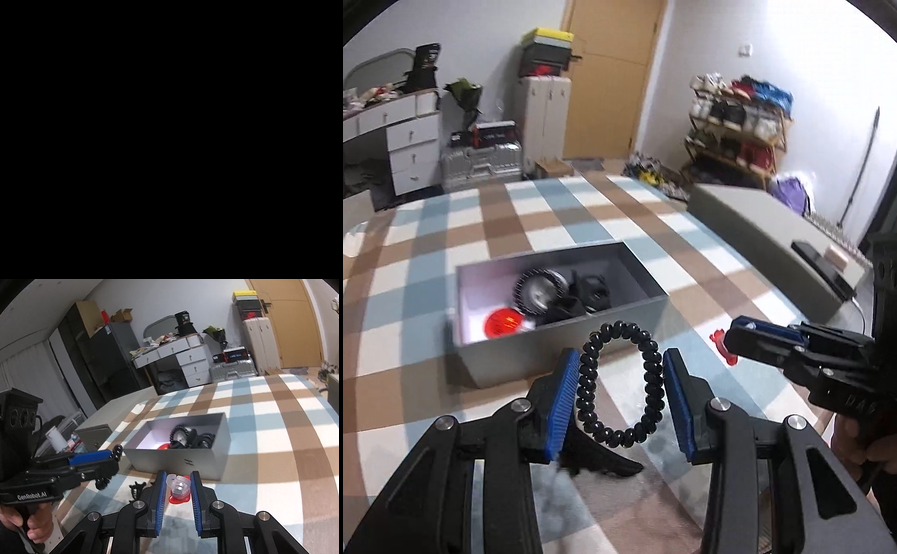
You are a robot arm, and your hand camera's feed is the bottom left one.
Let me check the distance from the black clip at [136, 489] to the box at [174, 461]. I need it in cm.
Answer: approximately 8.2 centimeters
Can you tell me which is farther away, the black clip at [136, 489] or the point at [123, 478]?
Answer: the point at [123, 478]
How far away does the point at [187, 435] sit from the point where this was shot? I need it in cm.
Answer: approximately 29.0 centimeters
